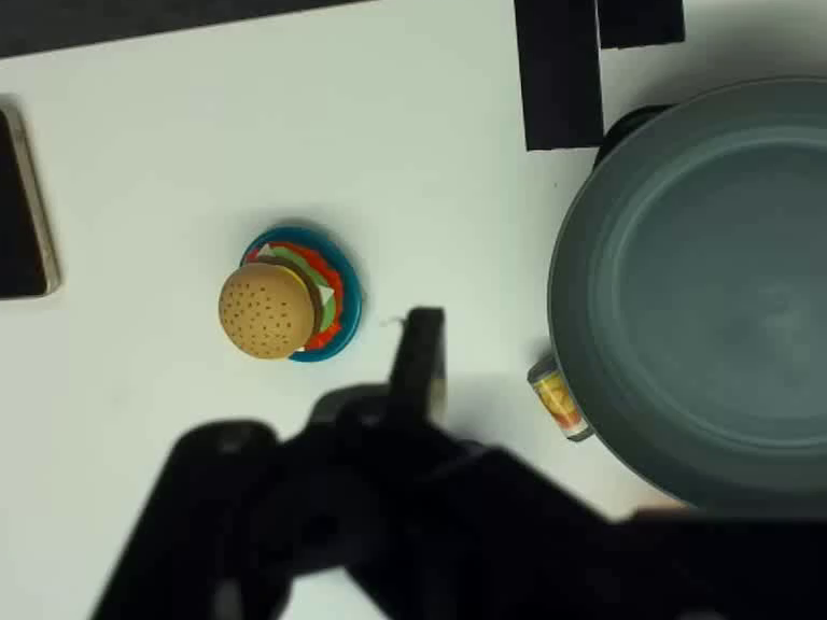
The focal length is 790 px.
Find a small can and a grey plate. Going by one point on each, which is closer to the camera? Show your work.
Small can: at (545, 376), depth ≈ 50.5 cm
Grey plate: at (798, 207), depth ≈ 44.8 cm
Compare the depths: 44.8 < 50.5
Answer: grey plate
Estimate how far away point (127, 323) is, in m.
0.623
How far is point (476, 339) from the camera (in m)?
0.541
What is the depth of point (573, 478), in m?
0.543
